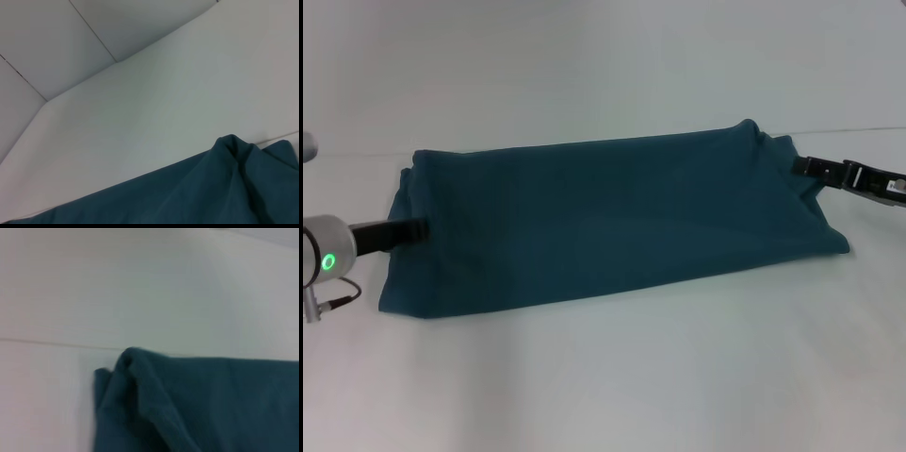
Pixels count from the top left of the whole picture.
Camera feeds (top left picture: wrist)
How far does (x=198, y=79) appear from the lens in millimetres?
568

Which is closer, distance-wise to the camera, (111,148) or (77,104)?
(111,148)

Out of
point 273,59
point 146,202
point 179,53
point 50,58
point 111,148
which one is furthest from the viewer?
point 50,58

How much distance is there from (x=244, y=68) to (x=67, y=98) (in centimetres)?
73.8

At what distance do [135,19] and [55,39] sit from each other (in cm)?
30.7

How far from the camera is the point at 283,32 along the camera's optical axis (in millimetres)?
509

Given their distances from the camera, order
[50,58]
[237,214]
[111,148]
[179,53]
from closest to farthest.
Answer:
1. [237,214]
2. [111,148]
3. [179,53]
4. [50,58]

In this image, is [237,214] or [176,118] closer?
[237,214]

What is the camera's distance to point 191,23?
84.9cm

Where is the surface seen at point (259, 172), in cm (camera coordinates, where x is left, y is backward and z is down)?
(-10.7, -28.3, 6.0)

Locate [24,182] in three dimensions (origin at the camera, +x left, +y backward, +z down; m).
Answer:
(0.323, -0.721, 0.176)

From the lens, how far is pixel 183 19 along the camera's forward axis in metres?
0.871

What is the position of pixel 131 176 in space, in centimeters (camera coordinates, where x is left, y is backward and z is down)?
(3.4, -46.5, 10.4)

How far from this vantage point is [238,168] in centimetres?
30.1

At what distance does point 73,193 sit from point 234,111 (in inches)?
13.00

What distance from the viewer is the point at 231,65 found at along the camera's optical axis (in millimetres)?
532

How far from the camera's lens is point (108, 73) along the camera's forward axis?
3.228 feet

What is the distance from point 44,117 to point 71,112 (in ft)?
0.685

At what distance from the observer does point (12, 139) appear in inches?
41.23

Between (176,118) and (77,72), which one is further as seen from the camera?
(77,72)

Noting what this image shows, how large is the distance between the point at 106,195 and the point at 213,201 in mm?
233

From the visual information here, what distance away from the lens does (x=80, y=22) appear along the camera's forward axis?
94.5 cm

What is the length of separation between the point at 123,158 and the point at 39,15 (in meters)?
0.685
